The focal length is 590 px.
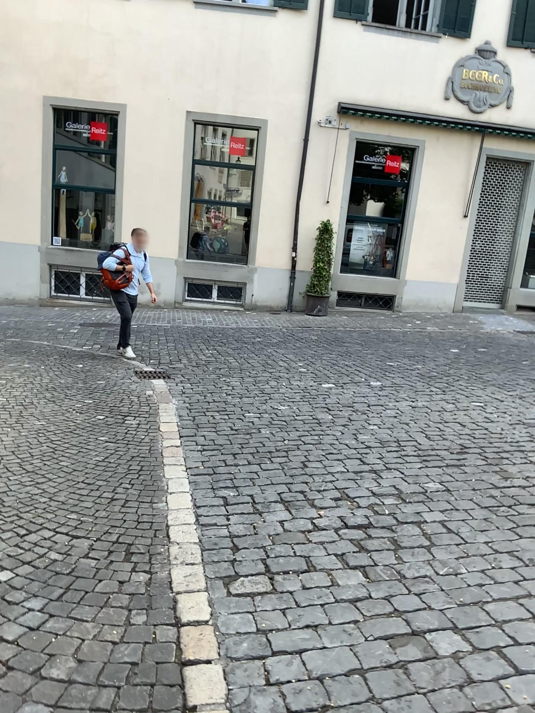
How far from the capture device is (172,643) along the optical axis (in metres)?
2.10

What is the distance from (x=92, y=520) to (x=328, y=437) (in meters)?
2.10

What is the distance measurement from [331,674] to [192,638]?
1.68 feet

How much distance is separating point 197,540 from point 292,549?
463 mm

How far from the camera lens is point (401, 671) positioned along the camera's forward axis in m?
1.99

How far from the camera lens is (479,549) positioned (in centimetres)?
289

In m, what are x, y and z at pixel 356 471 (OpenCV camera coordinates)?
(0.58, 0.77, 3.93)

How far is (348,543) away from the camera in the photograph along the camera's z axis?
9.60 ft

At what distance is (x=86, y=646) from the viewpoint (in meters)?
2.05

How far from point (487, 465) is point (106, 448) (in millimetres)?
2653

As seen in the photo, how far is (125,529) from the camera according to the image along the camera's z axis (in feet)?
9.73

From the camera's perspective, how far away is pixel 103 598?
92.2 inches

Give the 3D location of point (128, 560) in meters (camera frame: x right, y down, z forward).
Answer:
(-0.63, 0.92, 2.66)

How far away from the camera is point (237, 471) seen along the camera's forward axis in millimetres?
3861

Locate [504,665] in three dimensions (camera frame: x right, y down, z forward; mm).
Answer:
(807, 1066, 2031)

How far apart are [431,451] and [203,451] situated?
167cm

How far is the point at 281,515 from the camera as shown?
322 centimetres
